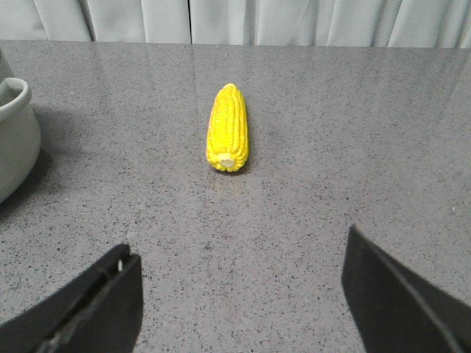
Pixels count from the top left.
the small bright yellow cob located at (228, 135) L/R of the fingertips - Left
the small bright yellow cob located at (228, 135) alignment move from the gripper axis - Left: 0.011 m / down: 0.044 m
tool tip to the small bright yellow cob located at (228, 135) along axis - 0.320 m
